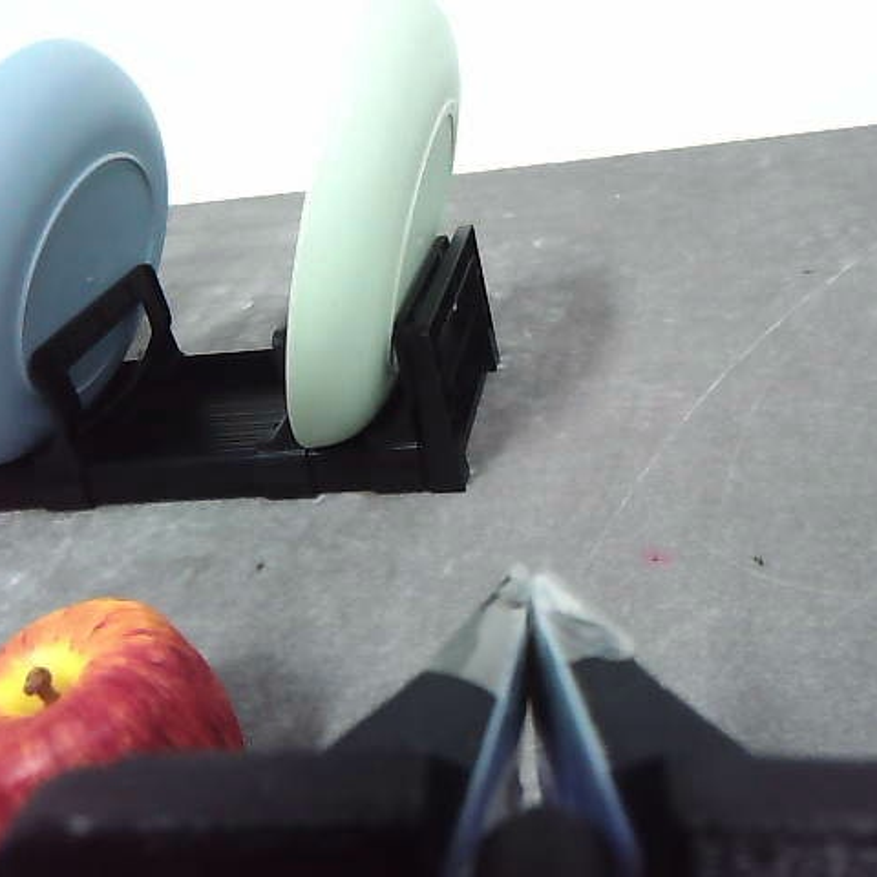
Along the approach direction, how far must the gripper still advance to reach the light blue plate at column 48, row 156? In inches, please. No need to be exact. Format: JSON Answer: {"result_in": 9}
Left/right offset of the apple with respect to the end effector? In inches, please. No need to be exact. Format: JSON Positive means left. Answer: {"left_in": 4}
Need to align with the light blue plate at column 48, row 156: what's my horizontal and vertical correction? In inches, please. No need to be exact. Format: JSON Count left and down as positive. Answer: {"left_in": 7, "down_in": -2}
